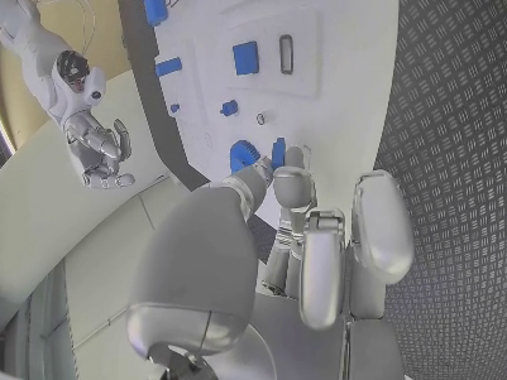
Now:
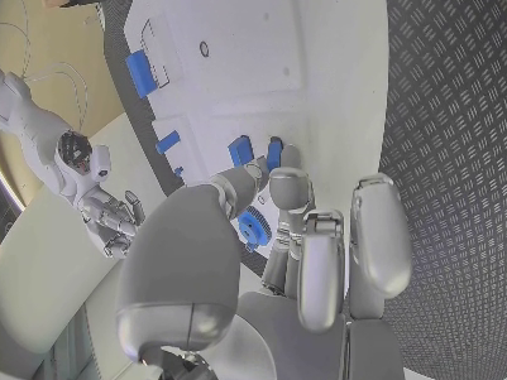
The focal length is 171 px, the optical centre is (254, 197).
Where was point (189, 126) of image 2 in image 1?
[193, 52]
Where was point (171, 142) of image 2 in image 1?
[171, 67]
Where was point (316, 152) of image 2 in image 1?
[328, 53]
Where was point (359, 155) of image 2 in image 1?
[374, 55]
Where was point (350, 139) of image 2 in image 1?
[365, 36]
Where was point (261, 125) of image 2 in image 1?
[271, 27]
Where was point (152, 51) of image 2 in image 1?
out of view
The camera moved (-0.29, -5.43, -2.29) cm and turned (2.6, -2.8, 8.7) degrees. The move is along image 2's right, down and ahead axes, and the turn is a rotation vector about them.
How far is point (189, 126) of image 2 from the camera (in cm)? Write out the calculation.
Same point in image 1: (193, 52)
Lens distortion: too large to triangulate
Depth ≈ 22.5 cm
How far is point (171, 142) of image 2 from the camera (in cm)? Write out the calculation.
Same point in image 1: (171, 67)
Lens distortion: too large to triangulate
Depth ≈ 23.3 cm
